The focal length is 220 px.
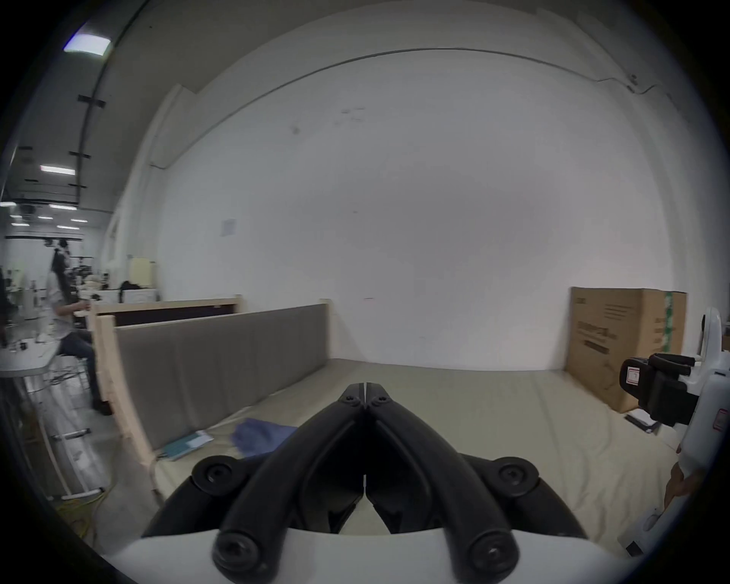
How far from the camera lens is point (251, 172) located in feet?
5.390

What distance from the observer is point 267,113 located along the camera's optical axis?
5.315ft

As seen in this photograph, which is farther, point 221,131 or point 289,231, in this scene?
point 221,131

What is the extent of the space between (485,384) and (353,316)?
86.2cm

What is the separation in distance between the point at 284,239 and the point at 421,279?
1.025 metres

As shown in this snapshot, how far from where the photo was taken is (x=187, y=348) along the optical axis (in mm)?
473

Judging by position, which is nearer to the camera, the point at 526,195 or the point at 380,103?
the point at 526,195

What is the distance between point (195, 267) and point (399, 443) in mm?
2745

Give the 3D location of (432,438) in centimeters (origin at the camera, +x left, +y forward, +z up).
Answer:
(-2.3, 6.2, -5.1)

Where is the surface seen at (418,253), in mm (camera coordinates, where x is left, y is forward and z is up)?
(-305, 1213, 231)

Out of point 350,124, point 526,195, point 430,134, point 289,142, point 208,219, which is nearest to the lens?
point 526,195

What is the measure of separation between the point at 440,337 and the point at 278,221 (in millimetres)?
1411

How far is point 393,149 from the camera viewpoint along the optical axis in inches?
48.41

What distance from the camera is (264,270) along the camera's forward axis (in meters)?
1.578

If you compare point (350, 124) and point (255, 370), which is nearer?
point (255, 370)

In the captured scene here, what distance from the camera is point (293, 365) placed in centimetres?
97.0

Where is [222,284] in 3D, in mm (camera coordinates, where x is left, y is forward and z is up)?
(1359, 1773, 79)

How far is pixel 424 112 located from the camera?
1142 millimetres

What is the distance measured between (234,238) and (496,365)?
88.86 inches

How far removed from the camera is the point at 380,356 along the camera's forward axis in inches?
51.13

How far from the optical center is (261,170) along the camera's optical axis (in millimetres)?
1598

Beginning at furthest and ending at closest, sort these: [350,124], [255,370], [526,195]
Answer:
[350,124], [526,195], [255,370]

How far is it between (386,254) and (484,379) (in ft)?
2.936
